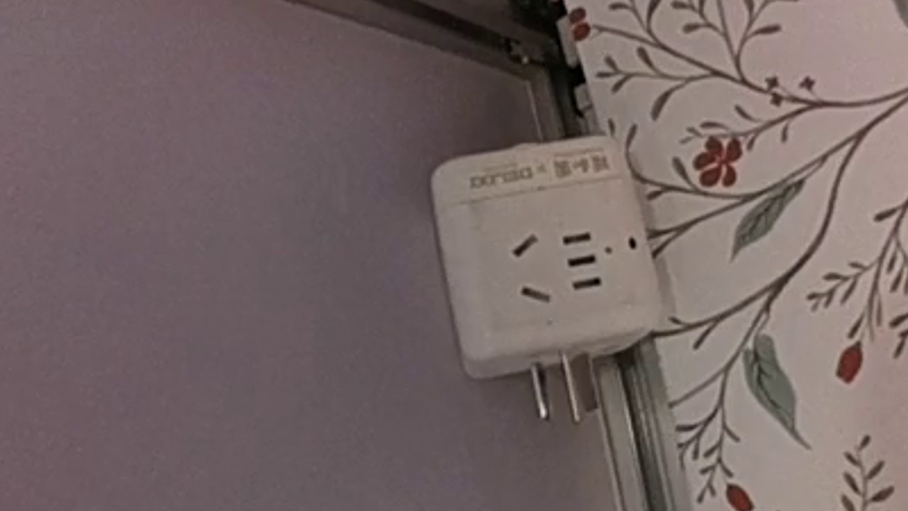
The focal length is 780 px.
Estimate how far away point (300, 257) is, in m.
0.211
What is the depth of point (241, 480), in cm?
18.0
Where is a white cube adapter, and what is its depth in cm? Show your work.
Position in the image: (541, 221)
Endpoints: (453, 299), (651, 261)
Size in the image = sqrt((651 - 453)^2 + (299 - 261)^2) = 202 px
Actual size ≈ 5.6 cm
Distance = focal length * actual size / size in the image = 780 * 5.6 / 202 = 21.6 cm
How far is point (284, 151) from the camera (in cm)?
21.6
